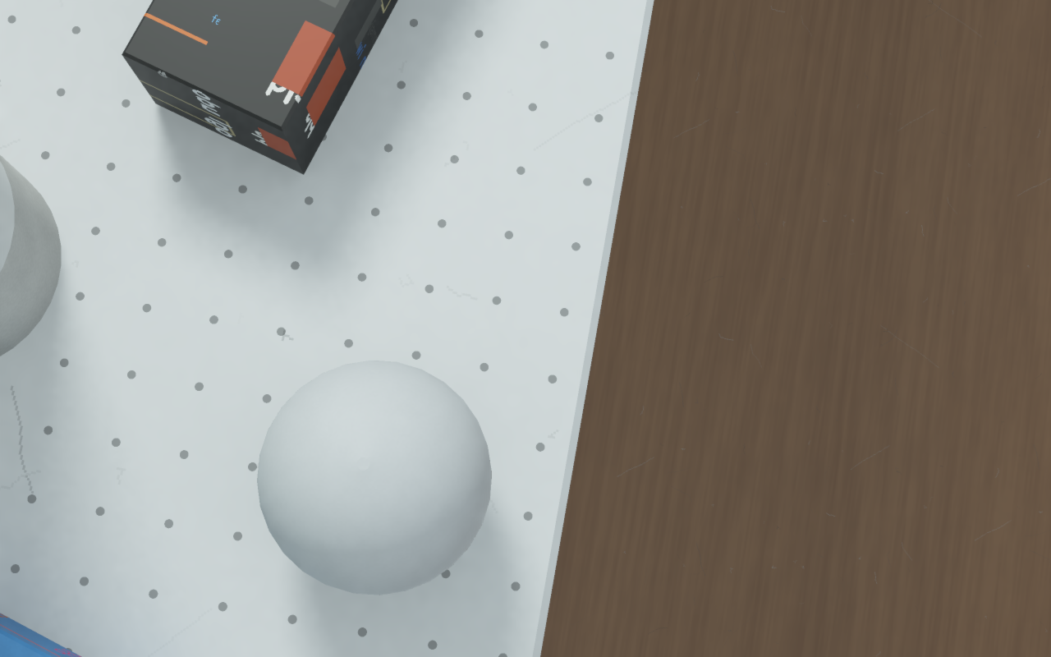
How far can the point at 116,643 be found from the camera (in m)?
0.41

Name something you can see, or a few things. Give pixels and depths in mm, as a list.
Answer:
- ball (374, 477): 363 mm

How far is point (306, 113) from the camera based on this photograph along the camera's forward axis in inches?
16.19

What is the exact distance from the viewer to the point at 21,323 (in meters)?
0.42

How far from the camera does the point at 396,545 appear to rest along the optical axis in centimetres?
36.7

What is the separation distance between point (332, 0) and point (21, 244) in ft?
0.32

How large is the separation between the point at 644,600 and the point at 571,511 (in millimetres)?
92

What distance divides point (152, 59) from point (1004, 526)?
1046mm

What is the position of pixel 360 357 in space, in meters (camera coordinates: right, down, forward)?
(-0.044, 0.008, 0.426)

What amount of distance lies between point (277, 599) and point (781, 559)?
93.2 cm

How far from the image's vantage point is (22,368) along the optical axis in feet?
1.40

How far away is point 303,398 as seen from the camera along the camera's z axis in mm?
378

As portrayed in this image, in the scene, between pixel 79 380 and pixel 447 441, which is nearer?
pixel 447 441

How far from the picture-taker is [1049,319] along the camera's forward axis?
4.381 ft

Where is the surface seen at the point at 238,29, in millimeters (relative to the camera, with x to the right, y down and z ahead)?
(-72, -75, 403)

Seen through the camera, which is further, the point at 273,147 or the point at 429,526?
the point at 273,147

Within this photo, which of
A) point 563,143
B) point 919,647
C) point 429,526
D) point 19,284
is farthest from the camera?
point 919,647

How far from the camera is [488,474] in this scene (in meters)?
0.39
